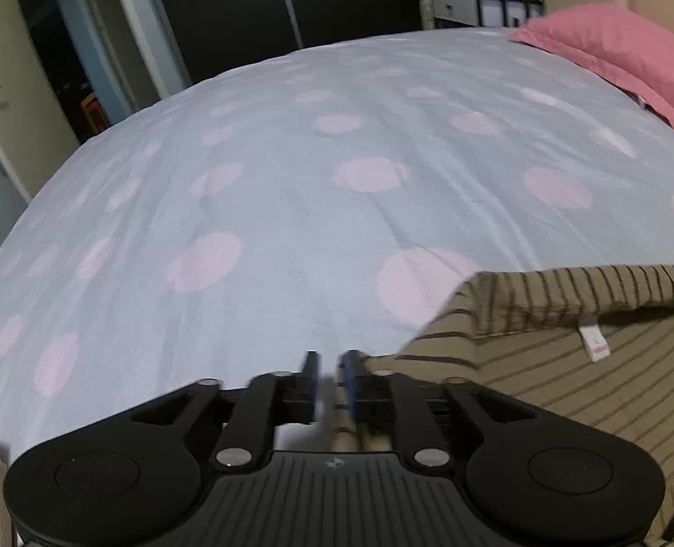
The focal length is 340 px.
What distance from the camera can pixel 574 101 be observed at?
367mm

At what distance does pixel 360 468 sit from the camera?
2.19 inches

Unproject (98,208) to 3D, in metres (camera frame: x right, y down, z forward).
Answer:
(-0.336, -0.094, 0.388)

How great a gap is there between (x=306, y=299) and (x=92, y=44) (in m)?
2.830

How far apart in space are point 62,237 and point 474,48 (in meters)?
0.877

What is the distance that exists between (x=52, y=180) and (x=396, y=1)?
66.29 inches

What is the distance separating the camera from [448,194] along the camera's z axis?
256 mm

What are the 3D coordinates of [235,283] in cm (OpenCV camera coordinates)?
(-7.1, 0.7, 23.1)

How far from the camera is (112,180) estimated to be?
448 millimetres

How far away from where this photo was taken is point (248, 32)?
1.345m

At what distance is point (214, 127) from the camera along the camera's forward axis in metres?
0.473

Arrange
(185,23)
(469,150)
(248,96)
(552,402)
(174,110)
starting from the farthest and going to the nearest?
(185,23) > (174,110) > (248,96) > (469,150) > (552,402)

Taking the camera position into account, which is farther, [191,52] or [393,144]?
[191,52]

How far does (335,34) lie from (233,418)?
1830 mm

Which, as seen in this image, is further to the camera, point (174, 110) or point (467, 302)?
point (174, 110)

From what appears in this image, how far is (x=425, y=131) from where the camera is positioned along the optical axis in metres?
0.336

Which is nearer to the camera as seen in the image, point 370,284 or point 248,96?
point 370,284

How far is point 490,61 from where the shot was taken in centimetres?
52.2

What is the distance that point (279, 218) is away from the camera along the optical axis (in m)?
0.272

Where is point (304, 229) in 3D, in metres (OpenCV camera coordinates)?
(-0.024, -0.034, 0.257)

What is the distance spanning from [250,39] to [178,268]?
1655 mm

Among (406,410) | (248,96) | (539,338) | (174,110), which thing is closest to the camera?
(406,410)

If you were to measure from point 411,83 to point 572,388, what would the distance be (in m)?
0.477
